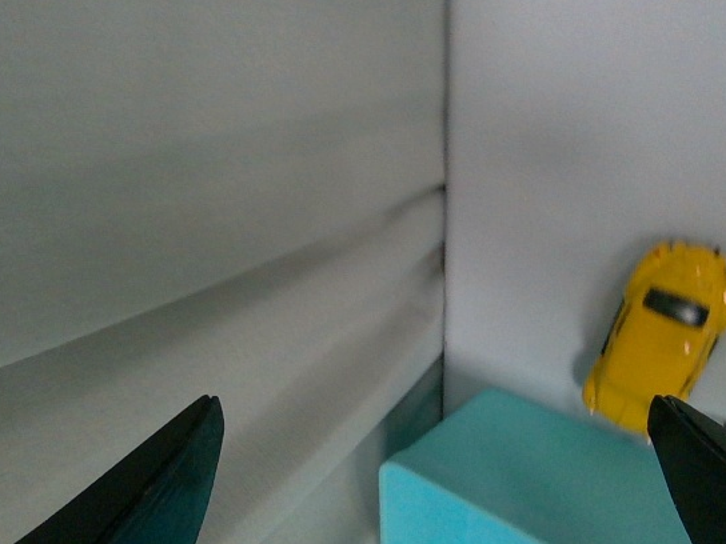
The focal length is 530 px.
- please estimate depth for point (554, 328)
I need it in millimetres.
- 336 mm
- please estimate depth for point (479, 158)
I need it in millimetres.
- 351 mm
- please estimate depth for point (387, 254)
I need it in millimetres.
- 372 mm
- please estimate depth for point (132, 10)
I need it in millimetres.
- 185 mm
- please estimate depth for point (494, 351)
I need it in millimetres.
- 366 mm
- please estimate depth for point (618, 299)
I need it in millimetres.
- 298 mm
